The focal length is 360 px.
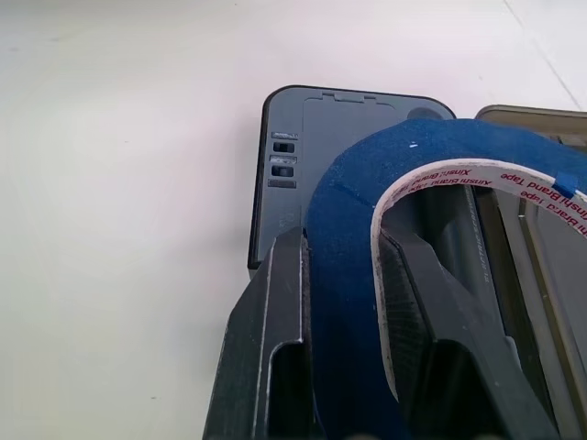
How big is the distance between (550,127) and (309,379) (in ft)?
0.57

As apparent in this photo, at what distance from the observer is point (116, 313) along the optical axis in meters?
0.11

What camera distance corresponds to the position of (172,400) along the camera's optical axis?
103mm

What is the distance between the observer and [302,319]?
60 millimetres

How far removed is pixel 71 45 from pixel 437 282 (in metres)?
0.19

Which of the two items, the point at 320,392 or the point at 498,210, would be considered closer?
the point at 320,392

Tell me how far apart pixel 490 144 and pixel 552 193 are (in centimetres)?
2.2

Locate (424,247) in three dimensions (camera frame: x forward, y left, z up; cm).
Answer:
(7.8, -2.9, -0.6)

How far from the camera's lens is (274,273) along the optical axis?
0.235 feet

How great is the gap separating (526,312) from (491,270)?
2.1 centimetres

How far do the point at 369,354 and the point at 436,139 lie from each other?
6.6 centimetres

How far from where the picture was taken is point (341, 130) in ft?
0.41

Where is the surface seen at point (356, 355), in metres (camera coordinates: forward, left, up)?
(0.075, -0.014, -0.028)

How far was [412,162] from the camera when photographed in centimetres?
10.2

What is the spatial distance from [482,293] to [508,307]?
2.2cm

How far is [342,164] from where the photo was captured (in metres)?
0.10

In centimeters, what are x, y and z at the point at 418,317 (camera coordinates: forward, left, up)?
(6.0, -2.2, -1.6)

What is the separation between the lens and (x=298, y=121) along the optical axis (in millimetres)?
123

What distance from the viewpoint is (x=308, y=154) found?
11.8 cm

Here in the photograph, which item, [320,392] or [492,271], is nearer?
[320,392]
